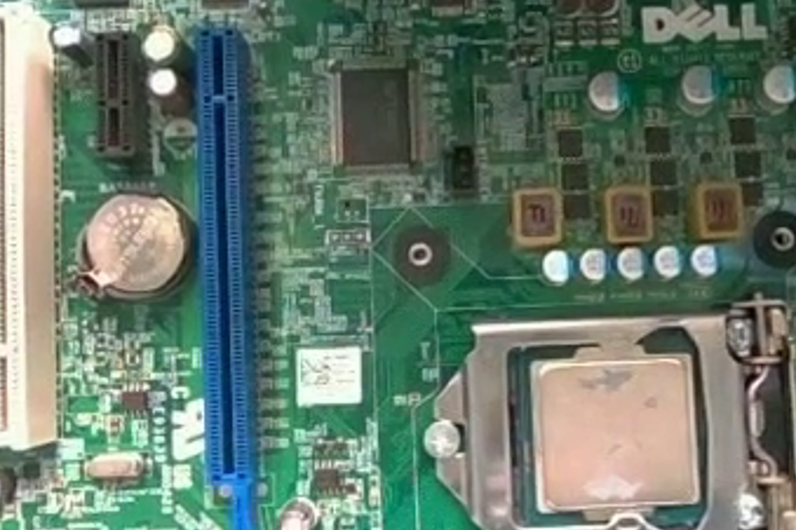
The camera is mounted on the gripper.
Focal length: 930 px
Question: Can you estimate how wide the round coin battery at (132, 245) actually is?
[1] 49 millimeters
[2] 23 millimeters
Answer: [2]

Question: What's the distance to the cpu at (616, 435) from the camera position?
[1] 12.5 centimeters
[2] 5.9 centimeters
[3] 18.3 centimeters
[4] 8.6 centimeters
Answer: [3]

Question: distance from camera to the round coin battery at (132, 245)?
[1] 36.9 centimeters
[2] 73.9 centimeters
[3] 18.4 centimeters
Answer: [3]

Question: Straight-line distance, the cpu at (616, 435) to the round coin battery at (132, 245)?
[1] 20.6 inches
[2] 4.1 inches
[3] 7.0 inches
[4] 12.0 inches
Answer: [2]

